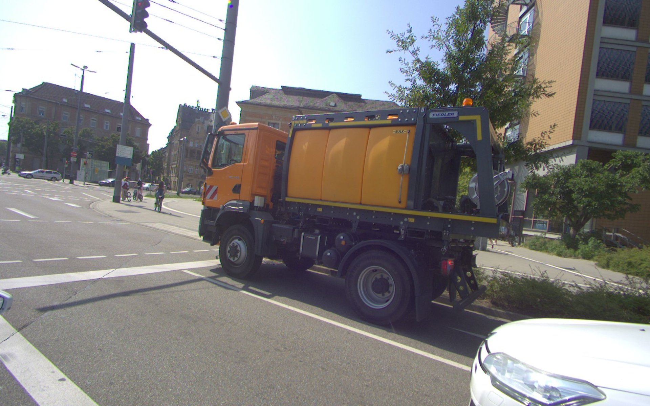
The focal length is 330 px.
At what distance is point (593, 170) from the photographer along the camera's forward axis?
20.7 meters

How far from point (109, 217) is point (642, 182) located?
27661mm

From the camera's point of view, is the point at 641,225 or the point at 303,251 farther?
the point at 641,225

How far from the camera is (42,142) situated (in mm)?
64046

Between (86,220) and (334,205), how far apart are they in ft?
38.6

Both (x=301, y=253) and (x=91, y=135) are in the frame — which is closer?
(x=301, y=253)

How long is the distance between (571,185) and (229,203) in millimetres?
22409

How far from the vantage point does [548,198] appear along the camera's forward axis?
73.7 feet

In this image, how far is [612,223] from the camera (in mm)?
24192

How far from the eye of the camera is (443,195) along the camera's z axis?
638cm

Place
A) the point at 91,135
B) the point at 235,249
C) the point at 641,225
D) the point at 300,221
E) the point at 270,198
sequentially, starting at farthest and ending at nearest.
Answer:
1. the point at 91,135
2. the point at 641,225
3. the point at 300,221
4. the point at 270,198
5. the point at 235,249

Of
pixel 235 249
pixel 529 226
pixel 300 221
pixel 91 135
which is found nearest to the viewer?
pixel 235 249

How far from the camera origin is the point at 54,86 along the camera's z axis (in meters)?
75.3

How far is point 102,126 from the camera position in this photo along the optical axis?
78593mm

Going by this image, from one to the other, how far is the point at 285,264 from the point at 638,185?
2119 cm

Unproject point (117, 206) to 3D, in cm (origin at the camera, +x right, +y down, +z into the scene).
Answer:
(-1237, -30, 1980)

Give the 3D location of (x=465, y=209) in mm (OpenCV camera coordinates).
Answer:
(2616, -42, 6283)

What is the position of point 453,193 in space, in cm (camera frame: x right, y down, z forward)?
(246, -35, 648)

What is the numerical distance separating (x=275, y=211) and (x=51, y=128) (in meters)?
78.1

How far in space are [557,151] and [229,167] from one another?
20.9ft

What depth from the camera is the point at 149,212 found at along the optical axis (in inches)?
717

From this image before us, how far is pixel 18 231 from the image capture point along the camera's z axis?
27.2 feet

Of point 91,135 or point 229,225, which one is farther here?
point 91,135
